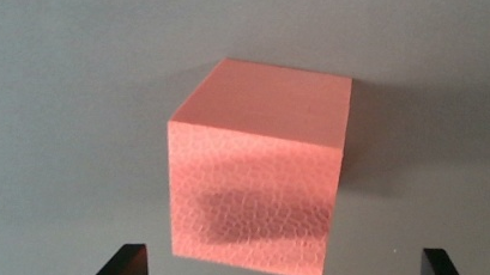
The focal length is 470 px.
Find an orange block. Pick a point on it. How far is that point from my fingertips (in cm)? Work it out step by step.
Where the fingertips would meet: pixel (284, 271), depth: about 16.4 cm
Orange block: pixel (258, 135), depth: about 14.5 cm
Ahead = object depth - fingertip depth = 14.5 - 16.4 = -1.9 cm
Right of the fingertips: about -0.7 cm
Down from the fingertips: about -5.0 cm
Total distance = sqrt(ahead^2 + right^2 + down^2) = sqrt((-1.9)^2 + (-0.7)^2 + (-5.0)^2) = 5.4 cm
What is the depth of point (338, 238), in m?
0.24
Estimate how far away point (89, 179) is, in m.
0.24
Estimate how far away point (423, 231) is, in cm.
23.3
